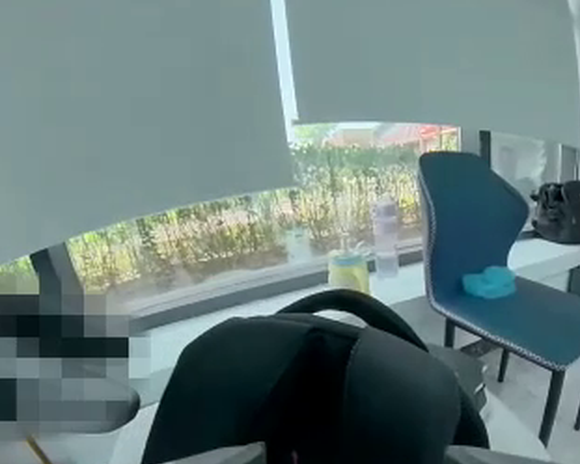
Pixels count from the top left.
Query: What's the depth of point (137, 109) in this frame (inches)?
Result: Estimated at 32.8 in.
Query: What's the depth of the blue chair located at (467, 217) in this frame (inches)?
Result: Estimated at 30.1 in.
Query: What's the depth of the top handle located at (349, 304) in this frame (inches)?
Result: Estimated at 11.0 in.
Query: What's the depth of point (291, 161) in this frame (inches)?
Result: Estimated at 37.6 in.
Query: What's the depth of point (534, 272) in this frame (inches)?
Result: Estimated at 40.8 in.
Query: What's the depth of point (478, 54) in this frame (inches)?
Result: Estimated at 41.6 in.
